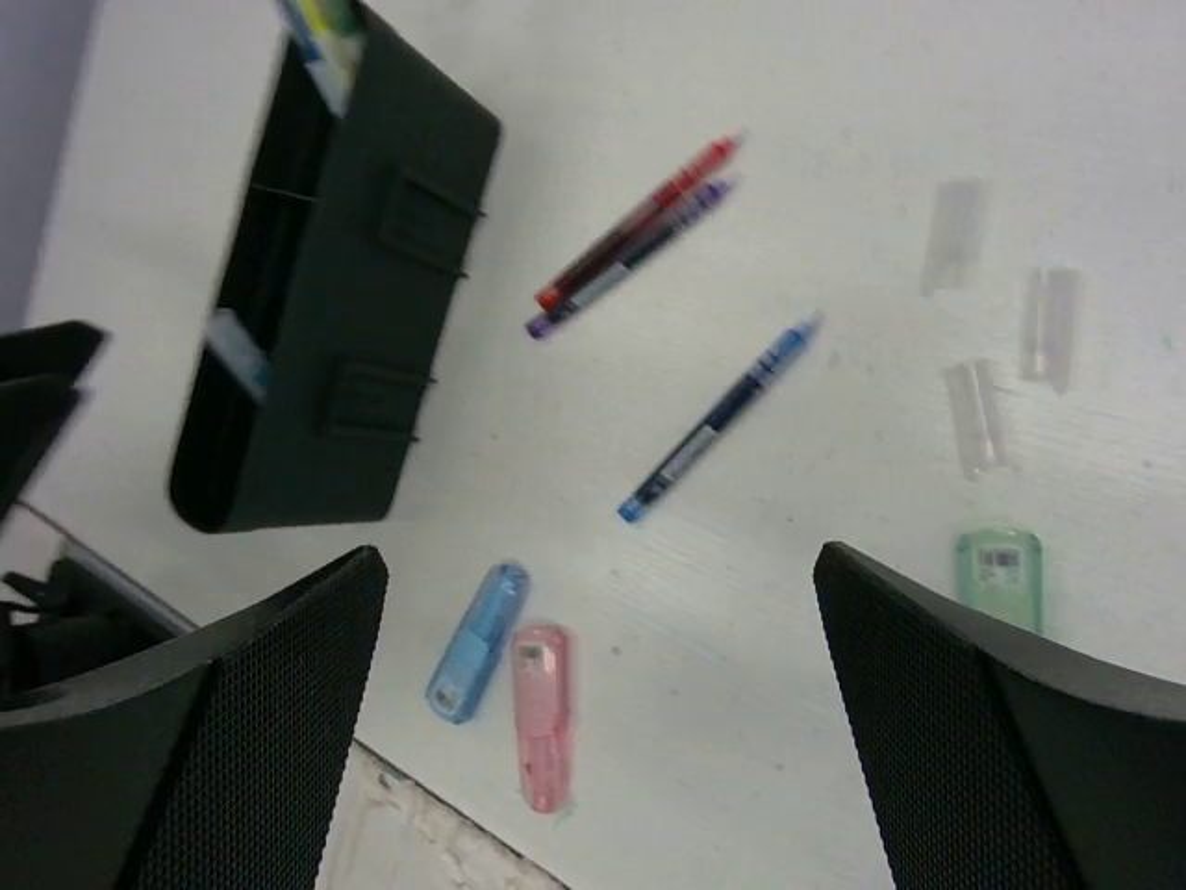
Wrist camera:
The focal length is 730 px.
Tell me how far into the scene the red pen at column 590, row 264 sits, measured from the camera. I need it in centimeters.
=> Roughly 34.6 centimeters from the viewpoint.
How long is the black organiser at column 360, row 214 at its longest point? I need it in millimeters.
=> Roughly 218 millimeters at its longest.
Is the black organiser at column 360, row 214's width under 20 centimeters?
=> Yes
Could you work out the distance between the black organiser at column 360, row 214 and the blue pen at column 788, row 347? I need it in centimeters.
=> It's about 19.3 centimeters.
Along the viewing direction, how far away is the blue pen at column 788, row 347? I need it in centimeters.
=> 30.1 centimeters, roughly.
